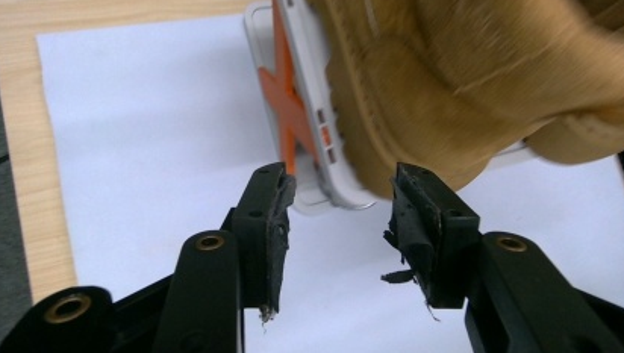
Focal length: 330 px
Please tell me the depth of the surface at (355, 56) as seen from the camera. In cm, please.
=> 18.7cm
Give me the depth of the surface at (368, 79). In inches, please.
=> 7.3in
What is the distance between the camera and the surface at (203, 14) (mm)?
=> 393mm
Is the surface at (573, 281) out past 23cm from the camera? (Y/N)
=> Y
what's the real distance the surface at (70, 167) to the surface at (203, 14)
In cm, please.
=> 22.7cm
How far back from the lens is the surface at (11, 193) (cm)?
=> 85.4cm
